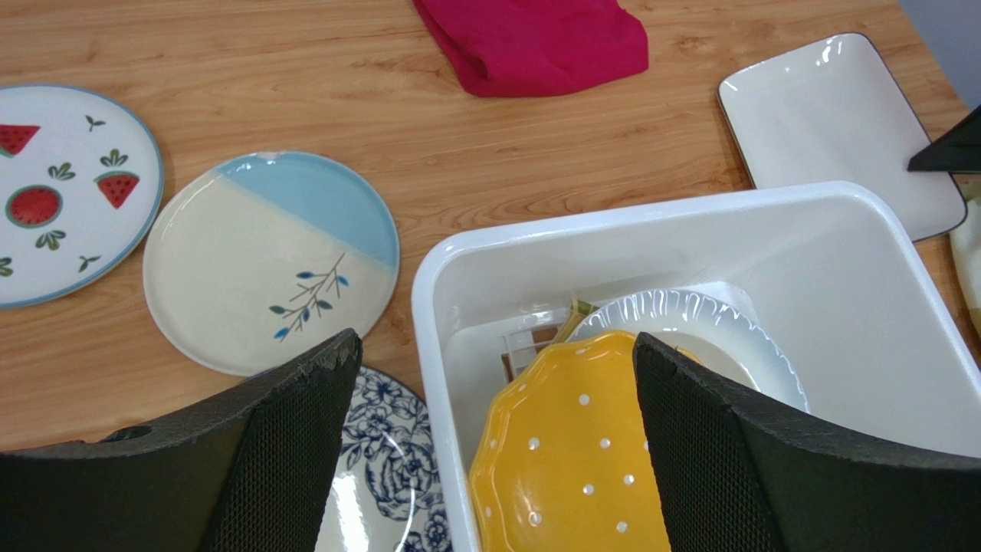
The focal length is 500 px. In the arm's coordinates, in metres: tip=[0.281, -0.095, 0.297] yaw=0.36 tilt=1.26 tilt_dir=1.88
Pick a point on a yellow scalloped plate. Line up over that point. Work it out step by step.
Yellow scalloped plate: pixel (563, 487)
Where the gripper would land: (447, 429)
Error right in the image ≈ 0.076 m
Error up in the image ≈ -0.042 m
Image right, in the arm's axes = (cos(yaw), sin(yaw)) = (cos(0.36), sin(0.36)) = (0.936, 0.352)
Image up, in the arm's axes = (-sin(yaw), cos(yaw)) = (-0.352, 0.936)
Move = error right × image right + error up × image up = 0.076 × (0.936, 0.352) + (-0.042) × (-0.352, 0.936) = (0.086, -0.013) m
Target = tip + move = (0.281, -0.095) + (0.086, -0.013) = (0.367, -0.108) m
Distance to move = √(0.086² + (-0.013)²) = 0.087 m
Lined up before moving (within 0.02 m)? 0.087 ≥ 0.02, so no
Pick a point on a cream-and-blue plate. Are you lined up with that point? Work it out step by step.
Cream-and-blue plate: pixel (270, 257)
Where the gripper would land: (447, 429)
Error right in the image ≈ -0.160 m
Error up in the image ≈ 0.139 m
Image right, in the arm's axes = (cos(yaw), sin(yaw)) = (cos(0.36), sin(0.36)) = (0.936, 0.352)
Image up, in the arm's axes = (-sin(yaw), cos(yaw)) = (-0.352, 0.936)
Move = error right × image right + error up × image up = -0.160 × (0.936, 0.352) + 0.139 × (-0.352, 0.936) = (-0.199, 0.074) m
Target = tip + move = (0.281, -0.095) + (-0.199, 0.074) = (0.082, -0.021) m
Distance to move = √((-0.199)² + 0.074²) = 0.212 m
Lined up (within 0.02 m)? 0.212 ≥ 0.02, so no
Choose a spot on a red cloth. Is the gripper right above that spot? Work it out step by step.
Red cloth: pixel (526, 47)
Where the gripper would land: (447, 429)
Error right in the image ≈ 0.059 m
Error up in the image ≈ 0.371 m
Image right, in the arm's axes = (cos(yaw), sin(yaw)) = (cos(0.36), sin(0.36)) = (0.936, 0.352)
Image up, in the arm's axes = (-sin(yaw), cos(yaw)) = (-0.352, 0.936)
Move = error right × image right + error up × image up = 0.059 × (0.936, 0.352) + 0.371 × (-0.352, 0.936) = (-0.075, 0.368) m
Target = tip + move = (0.281, -0.095) + (-0.075, 0.368) = (0.206, 0.273) m
Distance to move = √((-0.075)² + 0.368²) = 0.376 m
Lined up (within 0.02 m)? 0.376 ≥ 0.02, so no
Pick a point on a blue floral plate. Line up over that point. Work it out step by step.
Blue floral plate: pixel (386, 510)
Where the gripper would land: (447, 429)
Error right in the image ≈ -0.043 m
Error up in the image ≈ -0.061 m
Image right, in the arm's axes = (cos(yaw), sin(yaw)) = (cos(0.36), sin(0.36)) = (0.936, 0.352)
Image up, in the arm's axes = (-sin(yaw), cos(yaw)) = (-0.352, 0.936)
Move = error right × image right + error up × image up = -0.043 × (0.936, 0.352) + (-0.061) × (-0.352, 0.936) = (-0.019, -0.072) m
Target = tip + move = (0.281, -0.095) + (-0.019, -0.072) = (0.262, -0.167) m
Distance to move = √((-0.019)² + (-0.072)²) = 0.074 m
Lined up before moving (within 0.02 m)? 0.074 ≥ 0.02, so no
